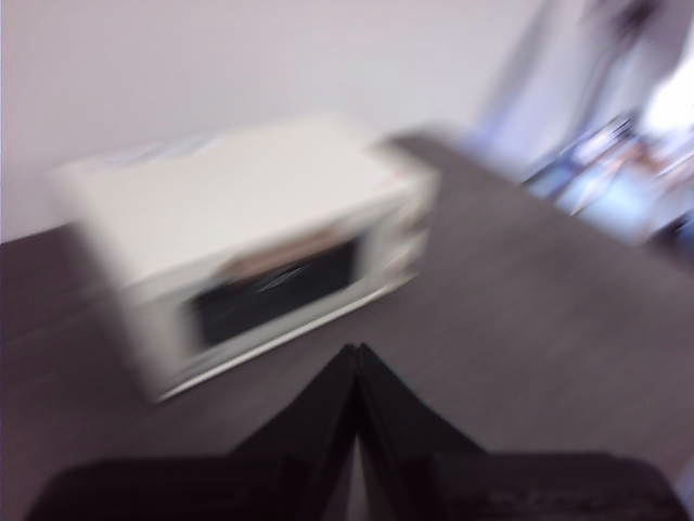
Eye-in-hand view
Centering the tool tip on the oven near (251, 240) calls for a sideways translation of one hundred one millimetres to the left.
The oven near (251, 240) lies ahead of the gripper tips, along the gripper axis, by three hundred forty-seven millimetres.
